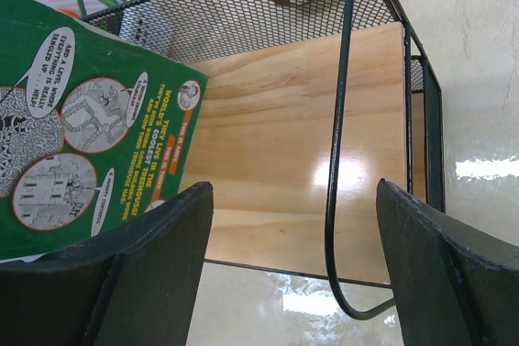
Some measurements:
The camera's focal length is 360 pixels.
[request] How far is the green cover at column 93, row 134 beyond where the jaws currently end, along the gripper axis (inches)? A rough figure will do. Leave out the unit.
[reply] 2
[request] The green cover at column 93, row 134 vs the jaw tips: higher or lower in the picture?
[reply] higher
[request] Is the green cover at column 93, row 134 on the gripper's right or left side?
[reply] left
